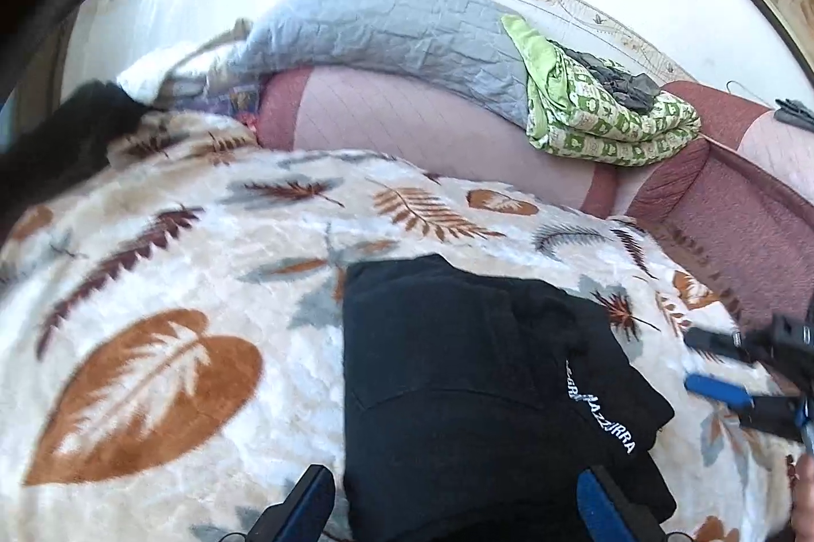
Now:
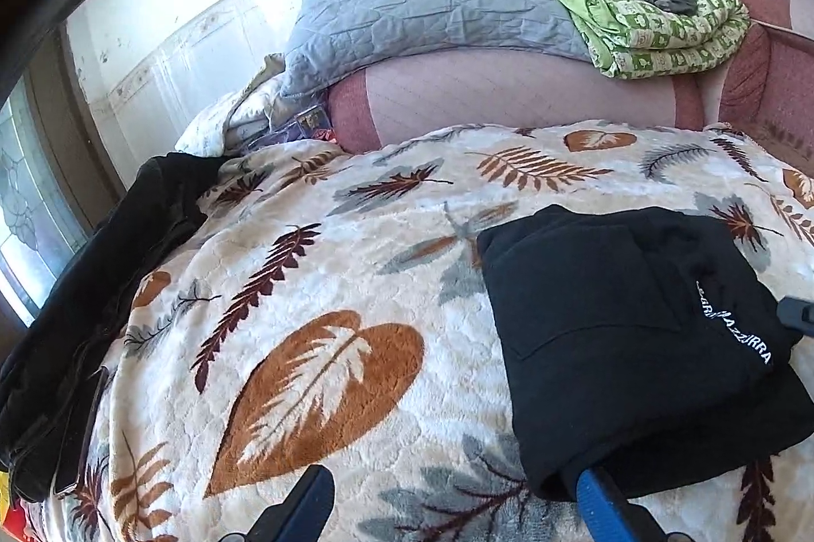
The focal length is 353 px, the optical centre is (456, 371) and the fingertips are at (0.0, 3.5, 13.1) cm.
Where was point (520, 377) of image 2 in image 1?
[359, 428]
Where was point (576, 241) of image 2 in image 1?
[451, 295]
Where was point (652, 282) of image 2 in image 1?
[522, 353]
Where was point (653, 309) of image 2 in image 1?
[517, 381]
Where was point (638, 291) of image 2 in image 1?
[505, 361]
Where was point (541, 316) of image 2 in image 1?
[394, 366]
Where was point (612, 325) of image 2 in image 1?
[471, 391]
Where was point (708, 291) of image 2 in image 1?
[577, 372]
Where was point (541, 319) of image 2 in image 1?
[394, 369]
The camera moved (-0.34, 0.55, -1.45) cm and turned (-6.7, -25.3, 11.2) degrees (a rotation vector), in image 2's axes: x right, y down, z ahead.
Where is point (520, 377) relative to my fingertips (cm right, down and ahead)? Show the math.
Match in image 1: (359, 428)
Lens distortion: too large to triangulate
Depth ≈ 15.1 cm
Right of the camera = (x - centre x) · depth / focal length = (520 - 456) · 15.1 / 353 = 2.7 cm
Down from the camera = (y - centre y) · depth / focal length = (377 - 371) · 15.1 / 353 = 0.3 cm
Offset = (right, down, depth) - fingertips = (2.7, 0.3, 15.1) - (0.0, 3.5, 13.1) = (2.7, -3.2, 2.0) cm
Between the fingers? no
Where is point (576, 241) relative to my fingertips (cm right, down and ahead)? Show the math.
Match in image 1: (451, 295)
Lens distortion: too large to triangulate
Depth ≈ 17.3 cm
Right of the camera ≈ 6.5 cm
Down from the camera ≈ -7.0 cm
Offset = (right, down, depth) - fingertips = (6.5, -7.0, 17.3) - (0.0, 3.5, 13.1) = (6.5, -10.5, 4.2) cm
Between the fingers? no
